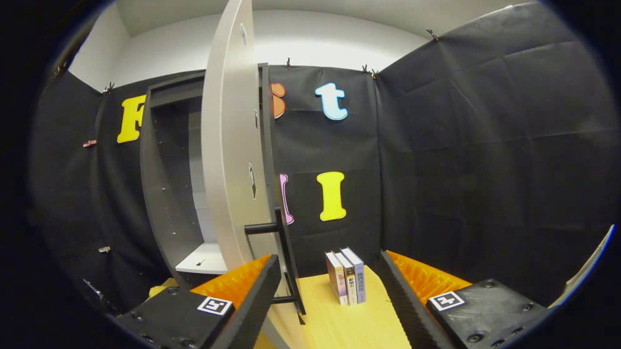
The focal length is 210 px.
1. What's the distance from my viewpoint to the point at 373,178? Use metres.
1.083 m.
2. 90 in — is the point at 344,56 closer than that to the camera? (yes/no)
Yes.
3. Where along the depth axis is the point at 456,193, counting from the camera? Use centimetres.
60.2 cm.
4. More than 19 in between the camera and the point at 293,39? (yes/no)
Yes.
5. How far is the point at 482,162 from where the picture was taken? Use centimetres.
48.3 cm.
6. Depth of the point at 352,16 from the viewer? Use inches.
47.8 in.
